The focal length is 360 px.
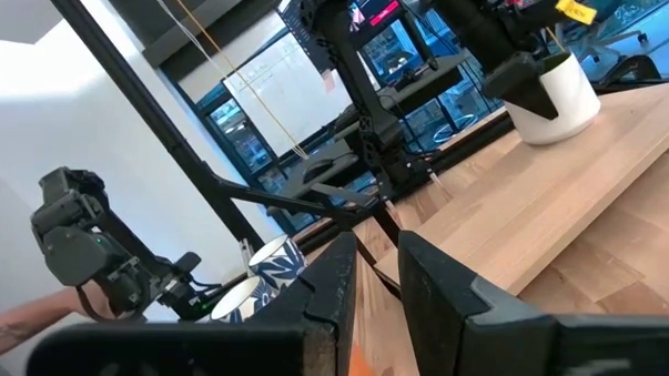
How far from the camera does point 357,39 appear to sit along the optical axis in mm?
1171

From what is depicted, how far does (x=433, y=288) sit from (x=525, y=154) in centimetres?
48.5

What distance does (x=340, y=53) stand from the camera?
0.647 metres

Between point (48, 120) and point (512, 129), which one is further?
point (48, 120)

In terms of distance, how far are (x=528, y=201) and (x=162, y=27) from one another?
3.844 metres

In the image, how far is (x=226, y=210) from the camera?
796mm

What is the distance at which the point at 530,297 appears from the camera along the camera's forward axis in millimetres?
336

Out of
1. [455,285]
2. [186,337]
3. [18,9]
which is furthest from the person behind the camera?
[18,9]

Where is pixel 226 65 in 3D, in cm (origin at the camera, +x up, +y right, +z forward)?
(117.7, -103.3, 347.0)

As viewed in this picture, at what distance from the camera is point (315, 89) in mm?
3370

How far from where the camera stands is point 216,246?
3371 millimetres

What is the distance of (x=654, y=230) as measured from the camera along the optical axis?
1.036ft

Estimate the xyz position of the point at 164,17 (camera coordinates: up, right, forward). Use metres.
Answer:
(1.601, -1.587, 3.365)

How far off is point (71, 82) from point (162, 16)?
103.4 centimetres

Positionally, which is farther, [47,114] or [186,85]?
[186,85]

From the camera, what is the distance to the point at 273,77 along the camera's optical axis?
133.18 inches

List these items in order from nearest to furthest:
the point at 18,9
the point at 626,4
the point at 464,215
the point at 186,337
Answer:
the point at 186,337
the point at 464,215
the point at 18,9
the point at 626,4

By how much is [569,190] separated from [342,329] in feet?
1.246

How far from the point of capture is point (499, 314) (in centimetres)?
5.9

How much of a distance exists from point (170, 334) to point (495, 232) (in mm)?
391

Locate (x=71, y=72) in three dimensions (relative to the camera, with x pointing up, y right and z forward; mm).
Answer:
(922, -2096, 2883)

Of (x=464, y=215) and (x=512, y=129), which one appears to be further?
(x=512, y=129)

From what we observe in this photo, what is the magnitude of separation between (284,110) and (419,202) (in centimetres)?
295.8
